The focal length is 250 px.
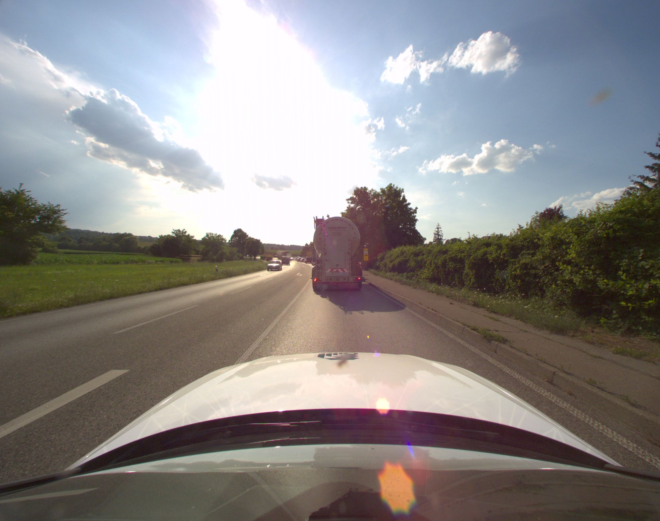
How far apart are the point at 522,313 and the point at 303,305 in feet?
19.8

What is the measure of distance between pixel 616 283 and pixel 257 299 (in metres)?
9.80

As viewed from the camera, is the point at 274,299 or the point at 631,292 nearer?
the point at 631,292

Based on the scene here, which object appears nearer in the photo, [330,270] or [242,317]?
[242,317]

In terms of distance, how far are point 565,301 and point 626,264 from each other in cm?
134

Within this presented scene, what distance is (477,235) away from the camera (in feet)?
36.7

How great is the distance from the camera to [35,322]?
246 inches

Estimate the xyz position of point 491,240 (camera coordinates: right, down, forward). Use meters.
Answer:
(6.20, -0.72, 9.76)

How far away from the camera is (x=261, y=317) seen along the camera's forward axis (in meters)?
6.68

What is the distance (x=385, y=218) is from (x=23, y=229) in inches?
1828

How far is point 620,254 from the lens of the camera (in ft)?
15.0

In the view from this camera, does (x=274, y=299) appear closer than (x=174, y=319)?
No

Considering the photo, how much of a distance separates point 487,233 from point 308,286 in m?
9.45

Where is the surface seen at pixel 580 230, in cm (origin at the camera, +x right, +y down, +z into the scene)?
(546, -64, 548)

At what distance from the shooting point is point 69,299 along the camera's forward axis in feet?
29.3

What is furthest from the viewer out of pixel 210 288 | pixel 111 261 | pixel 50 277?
pixel 111 261

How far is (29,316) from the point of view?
6.80 meters

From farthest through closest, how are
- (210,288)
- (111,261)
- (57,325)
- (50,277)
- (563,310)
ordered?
1. (111,261)
2. (50,277)
3. (210,288)
4. (57,325)
5. (563,310)

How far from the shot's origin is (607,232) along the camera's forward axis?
188 inches

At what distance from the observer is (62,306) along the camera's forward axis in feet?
26.7

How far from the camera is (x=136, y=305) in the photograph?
8.28m

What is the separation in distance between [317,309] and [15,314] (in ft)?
27.4

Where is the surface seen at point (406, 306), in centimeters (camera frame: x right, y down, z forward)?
(237, 153, 812)
